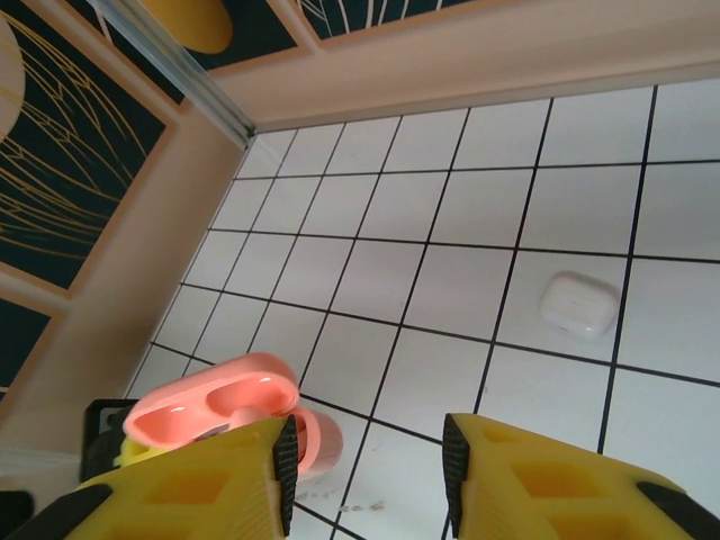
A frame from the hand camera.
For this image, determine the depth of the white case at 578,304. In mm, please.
Roughly 372 millimetres
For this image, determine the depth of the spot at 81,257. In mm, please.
Roughly 658 millimetres
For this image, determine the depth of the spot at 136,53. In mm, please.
Roughly 690 millimetres
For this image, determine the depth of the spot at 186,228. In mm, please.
Roughly 784 millimetres
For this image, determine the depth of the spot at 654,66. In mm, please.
Roughly 461 millimetres
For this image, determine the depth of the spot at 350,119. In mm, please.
Roughly 679 millimetres
